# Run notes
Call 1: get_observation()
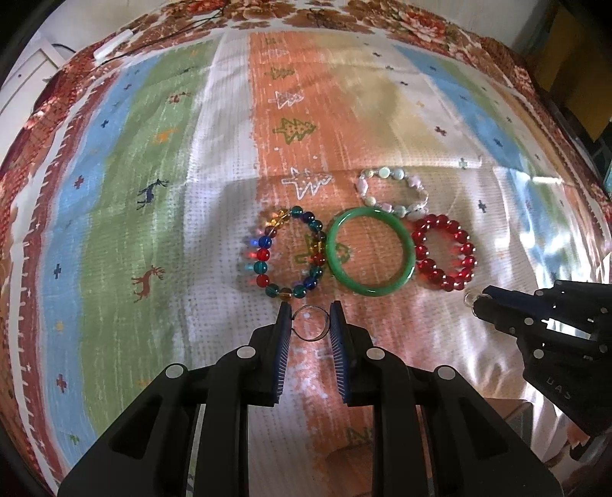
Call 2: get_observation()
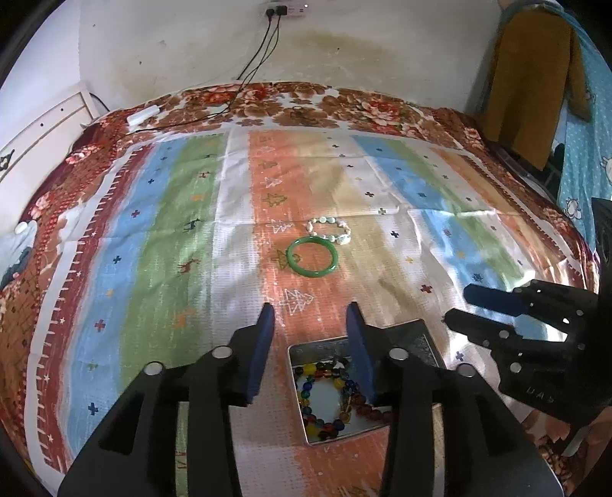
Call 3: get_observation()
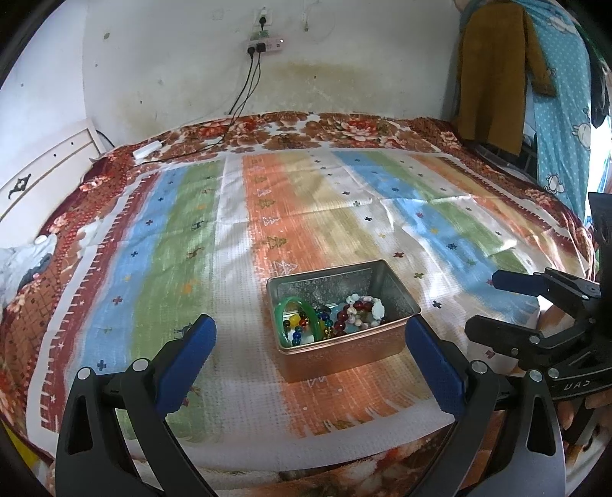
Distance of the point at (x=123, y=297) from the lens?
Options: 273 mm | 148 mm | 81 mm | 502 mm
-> 273 mm
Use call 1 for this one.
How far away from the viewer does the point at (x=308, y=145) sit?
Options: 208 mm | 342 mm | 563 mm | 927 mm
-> 208 mm
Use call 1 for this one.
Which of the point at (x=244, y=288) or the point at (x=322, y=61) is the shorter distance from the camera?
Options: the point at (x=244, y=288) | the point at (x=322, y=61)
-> the point at (x=244, y=288)
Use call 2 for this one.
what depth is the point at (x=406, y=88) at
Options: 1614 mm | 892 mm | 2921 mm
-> 892 mm
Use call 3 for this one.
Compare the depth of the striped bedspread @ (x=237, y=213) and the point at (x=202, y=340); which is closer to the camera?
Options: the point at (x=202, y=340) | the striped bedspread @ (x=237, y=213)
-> the point at (x=202, y=340)
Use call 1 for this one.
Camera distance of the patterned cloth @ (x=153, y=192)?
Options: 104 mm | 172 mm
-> 172 mm
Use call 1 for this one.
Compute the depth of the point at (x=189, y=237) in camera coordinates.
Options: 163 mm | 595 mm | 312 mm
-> 163 mm
